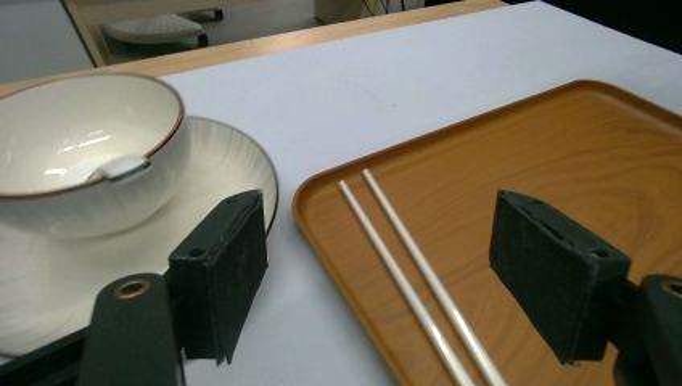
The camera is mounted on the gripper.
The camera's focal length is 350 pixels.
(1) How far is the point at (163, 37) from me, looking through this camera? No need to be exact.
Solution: 153 cm
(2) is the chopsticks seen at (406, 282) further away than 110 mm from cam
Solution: Yes
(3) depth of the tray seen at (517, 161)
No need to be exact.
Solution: 29 cm
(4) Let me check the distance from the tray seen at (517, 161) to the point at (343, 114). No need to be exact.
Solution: 16 cm
